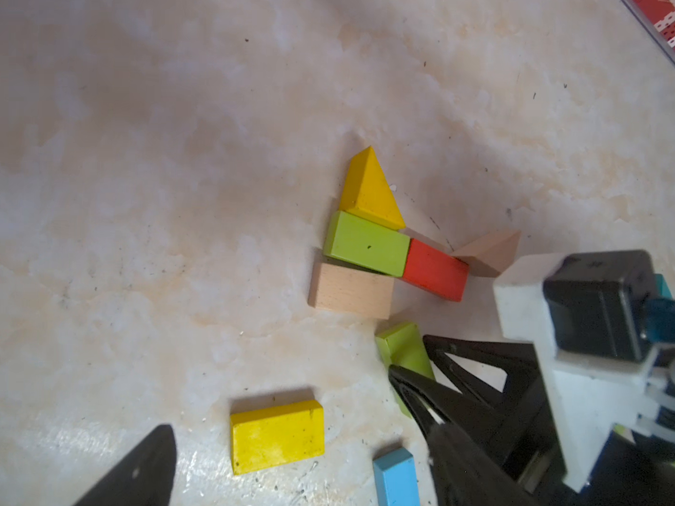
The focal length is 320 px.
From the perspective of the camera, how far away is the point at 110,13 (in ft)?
0.575

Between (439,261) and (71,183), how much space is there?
0.813 ft

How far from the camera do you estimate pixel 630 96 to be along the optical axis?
1.319 ft

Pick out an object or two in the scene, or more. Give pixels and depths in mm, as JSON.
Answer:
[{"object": "blue block", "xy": [396, 496], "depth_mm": 237}, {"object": "loose yellow block", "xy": [276, 436], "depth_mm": 197}]

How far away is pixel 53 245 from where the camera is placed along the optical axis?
15.9 cm

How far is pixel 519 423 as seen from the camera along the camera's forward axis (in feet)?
0.558

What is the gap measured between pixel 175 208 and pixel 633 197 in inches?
18.78

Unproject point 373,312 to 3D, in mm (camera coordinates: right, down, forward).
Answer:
(24, 40, 231)

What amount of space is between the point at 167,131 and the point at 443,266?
0.213 meters

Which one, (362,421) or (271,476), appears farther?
(362,421)

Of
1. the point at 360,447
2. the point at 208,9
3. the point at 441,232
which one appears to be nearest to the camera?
the point at 208,9

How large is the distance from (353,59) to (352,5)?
0.122 feet

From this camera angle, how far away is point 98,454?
16.5cm

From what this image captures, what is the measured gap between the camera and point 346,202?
0.225 m

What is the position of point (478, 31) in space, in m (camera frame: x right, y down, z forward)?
(0.122, -0.182, 0.303)

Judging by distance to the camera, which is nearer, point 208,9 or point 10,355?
point 10,355

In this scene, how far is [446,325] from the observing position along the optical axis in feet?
0.915

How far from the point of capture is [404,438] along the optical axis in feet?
0.844
